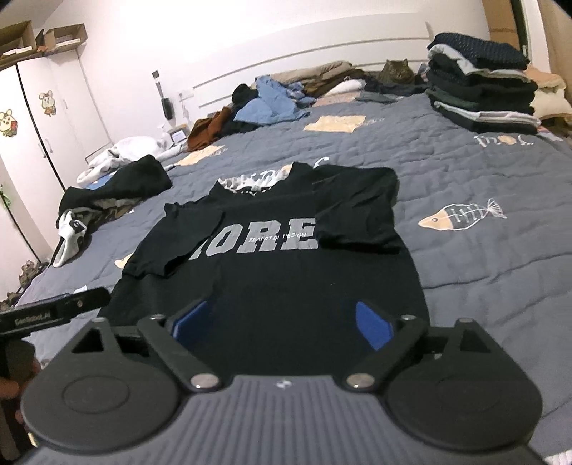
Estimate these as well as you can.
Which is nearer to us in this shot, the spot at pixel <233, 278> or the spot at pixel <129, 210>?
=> The spot at pixel <233, 278>
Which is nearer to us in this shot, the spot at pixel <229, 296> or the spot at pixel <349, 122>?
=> The spot at pixel <229, 296>
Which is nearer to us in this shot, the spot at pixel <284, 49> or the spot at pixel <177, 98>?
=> The spot at pixel <284, 49>
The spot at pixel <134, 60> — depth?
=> About 160 centimeters
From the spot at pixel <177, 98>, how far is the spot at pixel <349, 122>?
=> About 163 centimeters
